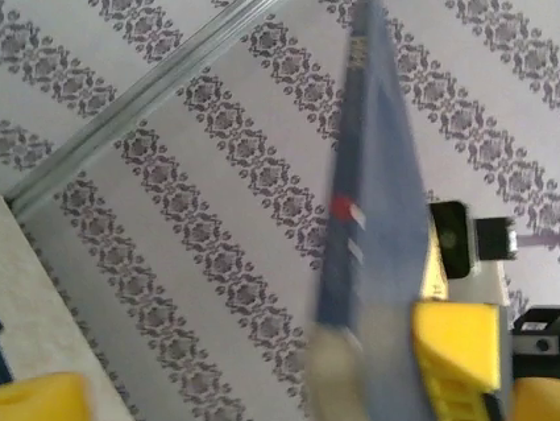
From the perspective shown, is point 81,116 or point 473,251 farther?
point 81,116

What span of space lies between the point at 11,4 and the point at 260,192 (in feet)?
1.30

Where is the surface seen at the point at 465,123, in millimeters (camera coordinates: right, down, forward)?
(266, -124, 734)

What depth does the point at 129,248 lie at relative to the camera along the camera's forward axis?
2.707ft

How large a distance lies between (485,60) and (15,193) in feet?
2.50

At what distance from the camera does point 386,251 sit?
145mm

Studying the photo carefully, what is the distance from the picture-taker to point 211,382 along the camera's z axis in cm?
75.7

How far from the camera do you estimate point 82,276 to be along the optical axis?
0.83 m

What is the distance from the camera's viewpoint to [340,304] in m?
0.10

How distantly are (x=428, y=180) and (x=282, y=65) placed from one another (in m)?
0.29

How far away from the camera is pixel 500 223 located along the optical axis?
0.851 feet

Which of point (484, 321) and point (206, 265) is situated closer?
point (484, 321)

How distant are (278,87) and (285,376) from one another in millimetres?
435

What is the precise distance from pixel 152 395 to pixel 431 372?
67.7 cm

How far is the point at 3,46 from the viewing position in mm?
639

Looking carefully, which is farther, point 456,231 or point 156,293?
point 156,293

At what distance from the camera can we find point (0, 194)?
0.83m

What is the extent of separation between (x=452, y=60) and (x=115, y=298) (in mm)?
627

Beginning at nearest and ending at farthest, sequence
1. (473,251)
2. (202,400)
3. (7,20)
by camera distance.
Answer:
1. (473,251)
2. (7,20)
3. (202,400)

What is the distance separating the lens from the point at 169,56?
0.83 meters

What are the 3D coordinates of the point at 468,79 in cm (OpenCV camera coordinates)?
(27.4, -18.9, 74.4)

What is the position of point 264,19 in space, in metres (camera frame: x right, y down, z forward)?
(-0.025, -0.310, 0.842)

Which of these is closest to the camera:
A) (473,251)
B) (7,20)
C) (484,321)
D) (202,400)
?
(484,321)
